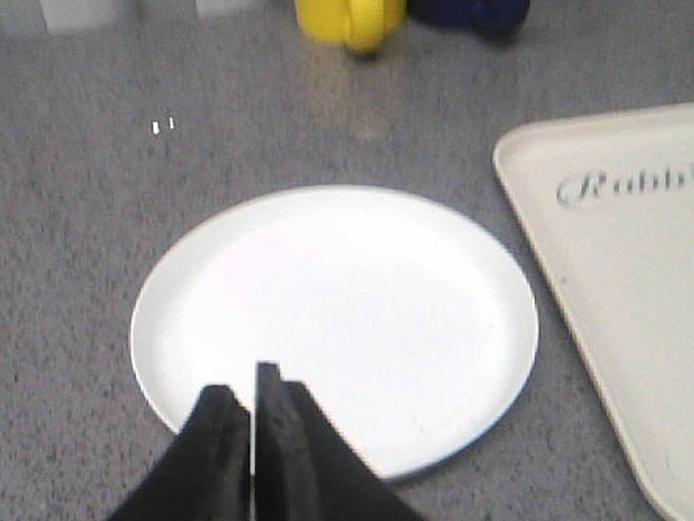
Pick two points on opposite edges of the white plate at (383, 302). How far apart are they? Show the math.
Real size ≈ 18.3 cm
Opposite edges: (147, 279), (530, 365)
Size in the image = √((530 − 147)² + (365 − 279)²) = 393 px
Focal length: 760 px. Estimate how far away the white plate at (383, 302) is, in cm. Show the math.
Distance = focal length × real size / size in the image = 760 × 18.3 / 393 = 35.4 cm
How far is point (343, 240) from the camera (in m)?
0.411
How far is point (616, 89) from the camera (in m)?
0.485
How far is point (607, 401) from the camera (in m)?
0.306
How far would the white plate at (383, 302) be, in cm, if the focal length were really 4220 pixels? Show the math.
Distance = focal length × real size / size in the image = 4220 × 18.3 / 393 = 196.5 cm
